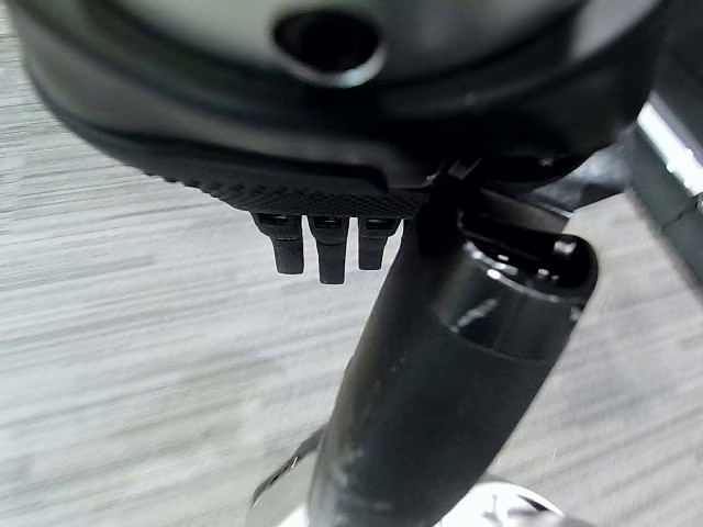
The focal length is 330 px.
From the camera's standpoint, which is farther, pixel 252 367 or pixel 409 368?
pixel 252 367

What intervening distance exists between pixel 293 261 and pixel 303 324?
425 mm

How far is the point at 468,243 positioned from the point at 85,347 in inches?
25.55

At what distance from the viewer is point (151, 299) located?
559 mm

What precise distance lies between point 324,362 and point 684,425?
2.251 ft

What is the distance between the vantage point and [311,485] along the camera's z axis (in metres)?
0.131

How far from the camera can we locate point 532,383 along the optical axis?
0.067m

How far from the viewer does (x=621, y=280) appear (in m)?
0.748

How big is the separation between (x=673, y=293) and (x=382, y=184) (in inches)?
38.33

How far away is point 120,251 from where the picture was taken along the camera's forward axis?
1.923ft

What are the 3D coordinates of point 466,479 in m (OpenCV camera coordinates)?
(0.026, 0.052, 0.086)

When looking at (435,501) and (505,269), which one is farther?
(435,501)

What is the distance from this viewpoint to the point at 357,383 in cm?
9.3

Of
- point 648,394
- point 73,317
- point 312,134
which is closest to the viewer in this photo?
point 312,134

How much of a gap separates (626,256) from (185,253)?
955 mm

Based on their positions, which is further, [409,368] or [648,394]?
[648,394]

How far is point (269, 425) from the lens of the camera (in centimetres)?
50.5

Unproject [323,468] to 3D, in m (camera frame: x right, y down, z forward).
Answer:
(-0.014, 0.064, 0.113)

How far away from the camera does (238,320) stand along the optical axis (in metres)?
0.565

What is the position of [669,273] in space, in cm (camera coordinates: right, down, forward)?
(70.8, -1.1, 77.3)

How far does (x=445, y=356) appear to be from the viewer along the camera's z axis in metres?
0.070

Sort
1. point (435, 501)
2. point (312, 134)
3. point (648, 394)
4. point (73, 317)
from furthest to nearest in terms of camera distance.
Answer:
point (648, 394)
point (73, 317)
point (435, 501)
point (312, 134)
